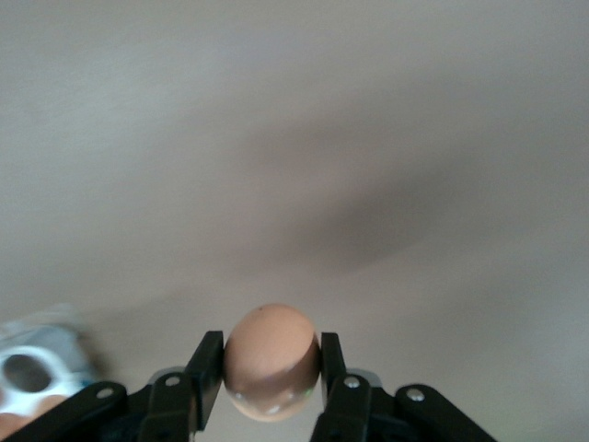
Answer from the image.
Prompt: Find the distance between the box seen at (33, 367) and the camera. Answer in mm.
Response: The depth is 273 mm.

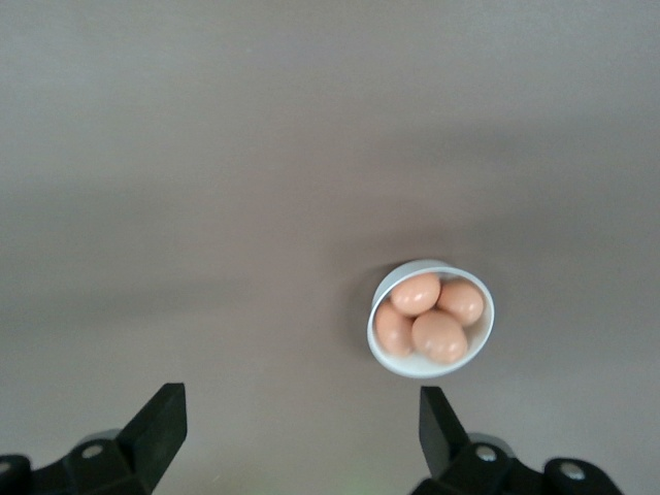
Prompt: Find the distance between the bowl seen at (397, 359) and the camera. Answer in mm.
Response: The depth is 390 mm.

